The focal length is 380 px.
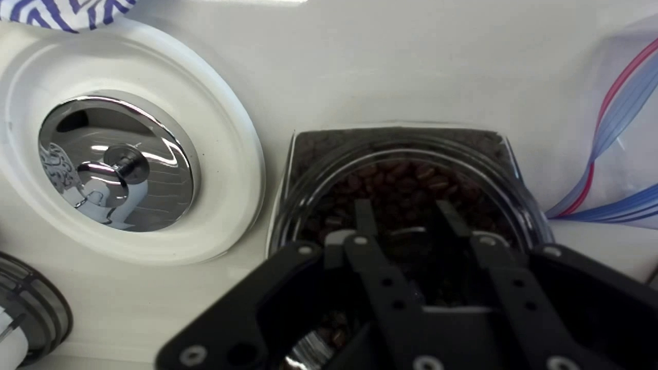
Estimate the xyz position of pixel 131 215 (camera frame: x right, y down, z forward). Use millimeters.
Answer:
(-176, 26, 333)

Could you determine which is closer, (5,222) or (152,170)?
(152,170)

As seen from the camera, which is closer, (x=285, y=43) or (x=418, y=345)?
(x=418, y=345)

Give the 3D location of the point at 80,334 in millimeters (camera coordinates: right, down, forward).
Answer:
(-300, 177, 451)

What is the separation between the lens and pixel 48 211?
0.338 m

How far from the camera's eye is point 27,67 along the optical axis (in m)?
0.276

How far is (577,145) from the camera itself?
292 millimetres

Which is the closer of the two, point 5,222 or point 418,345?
point 418,345

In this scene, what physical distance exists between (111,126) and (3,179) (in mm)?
139

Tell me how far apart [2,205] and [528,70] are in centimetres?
47.3

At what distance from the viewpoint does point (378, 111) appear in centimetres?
29.0

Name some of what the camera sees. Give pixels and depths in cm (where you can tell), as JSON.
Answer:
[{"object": "worktop", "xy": [412, 52], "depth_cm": 26.8}, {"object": "silver lid", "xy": [118, 159], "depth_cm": 30.8}, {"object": "white dish", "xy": [223, 103], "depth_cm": 27.6}, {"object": "glass container", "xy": [408, 185]}]

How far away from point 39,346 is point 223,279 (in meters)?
0.223

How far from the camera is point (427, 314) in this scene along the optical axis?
0.094 meters

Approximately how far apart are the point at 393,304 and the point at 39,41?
12.01 inches

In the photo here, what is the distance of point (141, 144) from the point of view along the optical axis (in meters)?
0.303

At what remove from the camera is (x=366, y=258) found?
0.376 feet

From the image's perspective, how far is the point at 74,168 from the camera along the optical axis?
312mm
